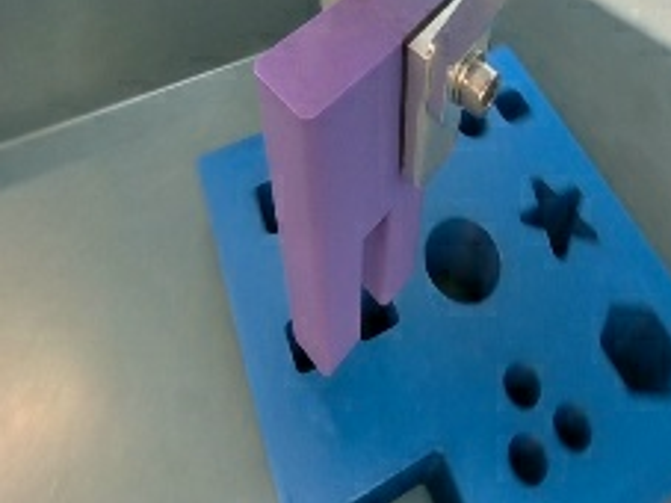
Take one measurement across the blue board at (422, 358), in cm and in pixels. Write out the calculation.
True span ≈ 22.8 cm
Opposite edges: (258, 416), (665, 273)
Span in the image = √((665 − 258)² + (416 − 273)²) = 431 px
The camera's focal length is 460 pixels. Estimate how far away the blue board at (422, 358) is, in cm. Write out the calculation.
Distance from the camera = focal length × true span ÷ span in the image = 460 × 22.8 ÷ 431 = 24.3 cm
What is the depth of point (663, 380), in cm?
24.3
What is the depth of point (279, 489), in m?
0.199
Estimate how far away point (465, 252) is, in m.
0.284
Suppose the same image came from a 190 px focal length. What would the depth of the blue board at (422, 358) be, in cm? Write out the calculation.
Distance from the camera = focal length × true span ÷ span in the image = 190 × 22.8 ÷ 431 = 10.1 cm
